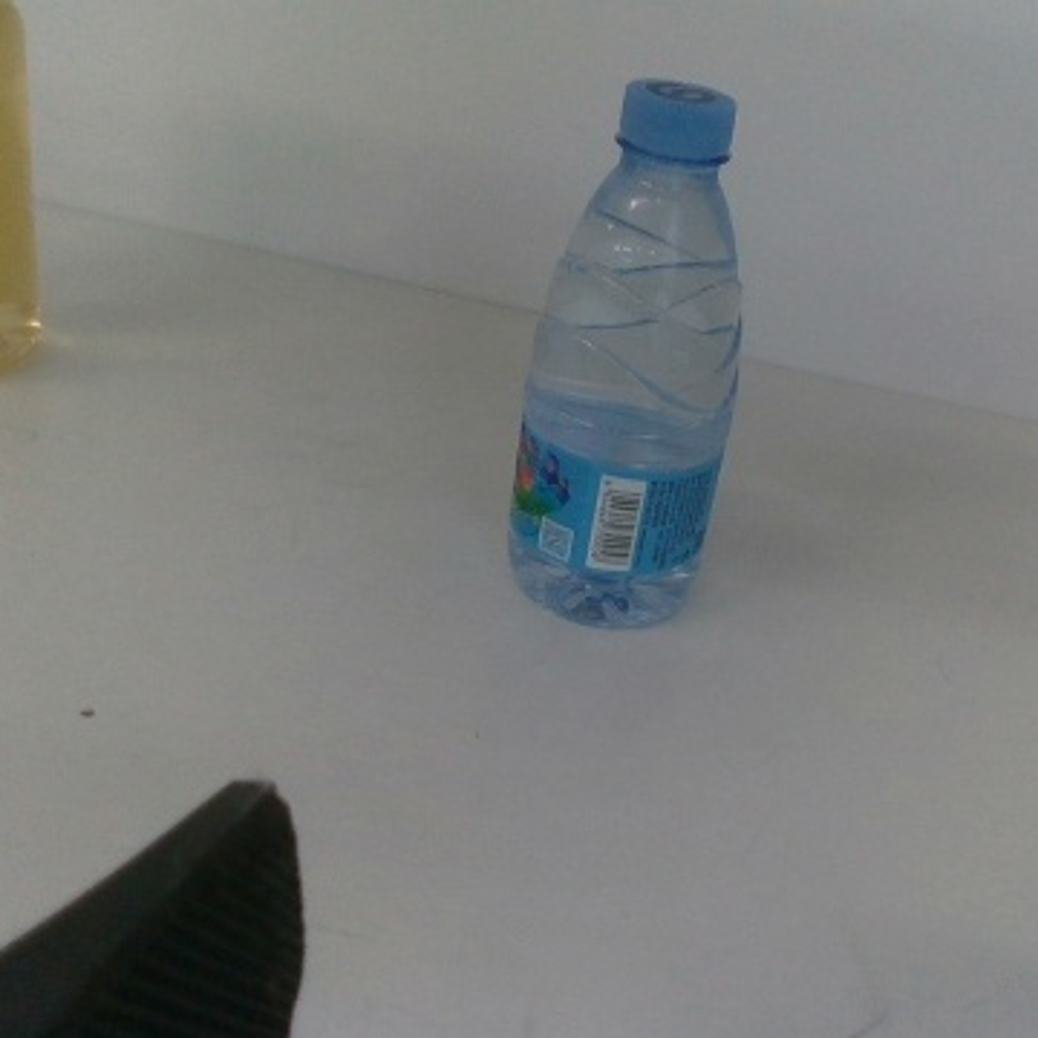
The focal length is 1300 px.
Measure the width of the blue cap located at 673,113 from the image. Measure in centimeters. 2.9 cm
